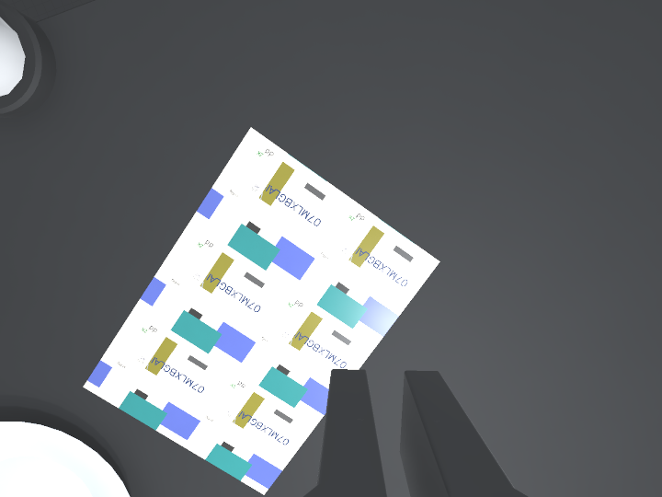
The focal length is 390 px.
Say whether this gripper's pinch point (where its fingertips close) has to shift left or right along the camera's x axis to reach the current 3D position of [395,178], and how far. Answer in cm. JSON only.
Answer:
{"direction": "right", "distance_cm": 4.6}

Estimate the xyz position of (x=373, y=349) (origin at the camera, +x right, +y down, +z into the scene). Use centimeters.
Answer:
(4.1, 9.7, 37.5)

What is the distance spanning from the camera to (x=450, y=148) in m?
0.346

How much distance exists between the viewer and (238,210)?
352mm

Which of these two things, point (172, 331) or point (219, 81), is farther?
point (172, 331)

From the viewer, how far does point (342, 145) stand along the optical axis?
1.129 feet

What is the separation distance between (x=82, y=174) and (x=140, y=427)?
248 mm

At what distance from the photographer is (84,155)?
342 mm

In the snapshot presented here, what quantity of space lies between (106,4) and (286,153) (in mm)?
191

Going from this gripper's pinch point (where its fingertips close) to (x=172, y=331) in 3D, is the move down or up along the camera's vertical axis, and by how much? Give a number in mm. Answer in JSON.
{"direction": "down", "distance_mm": 39}

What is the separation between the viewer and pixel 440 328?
1.223ft

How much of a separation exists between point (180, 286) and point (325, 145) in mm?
186

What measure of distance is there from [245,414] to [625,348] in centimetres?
37.8

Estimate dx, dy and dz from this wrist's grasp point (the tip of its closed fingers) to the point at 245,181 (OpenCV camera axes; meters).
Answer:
(-0.089, -0.100, 0.253)

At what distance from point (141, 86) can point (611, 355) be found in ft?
1.652

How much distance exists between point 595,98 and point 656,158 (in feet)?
0.263

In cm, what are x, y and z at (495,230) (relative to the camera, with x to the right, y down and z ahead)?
(15.2, -1.7, 35.8)

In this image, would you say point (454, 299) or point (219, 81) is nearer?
point (219, 81)

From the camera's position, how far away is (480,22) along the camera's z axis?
0.330 m

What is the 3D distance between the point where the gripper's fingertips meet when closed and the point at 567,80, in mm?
362

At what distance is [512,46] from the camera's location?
33.3 cm

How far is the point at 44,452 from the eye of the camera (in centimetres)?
37.9

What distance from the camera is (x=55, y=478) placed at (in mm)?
388

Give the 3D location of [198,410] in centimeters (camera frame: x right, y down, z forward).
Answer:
(-13.1, 15.9, 38.2)
